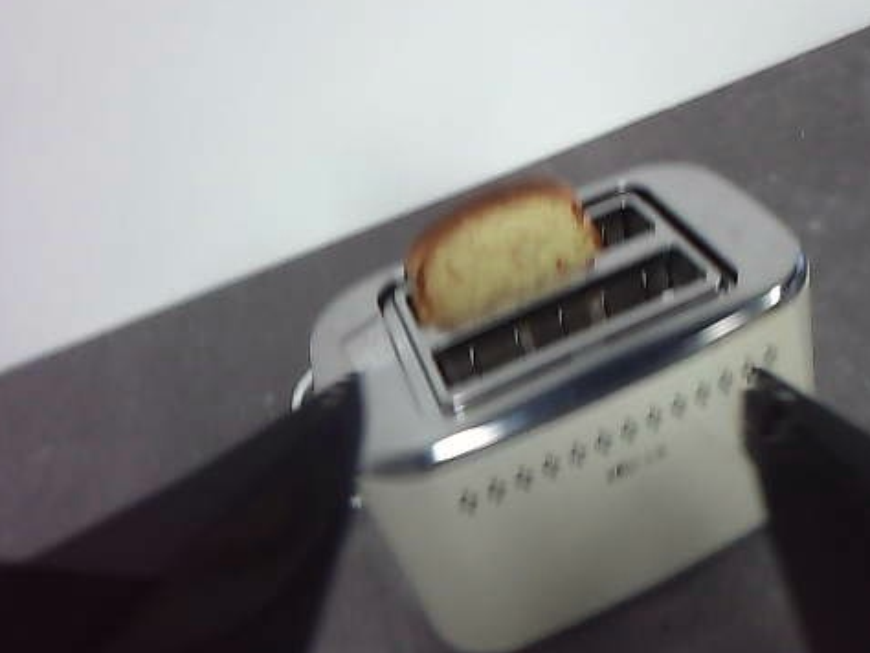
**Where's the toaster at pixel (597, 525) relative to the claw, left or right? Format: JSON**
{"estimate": "right"}

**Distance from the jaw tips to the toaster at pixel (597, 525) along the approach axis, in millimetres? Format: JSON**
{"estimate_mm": 224}

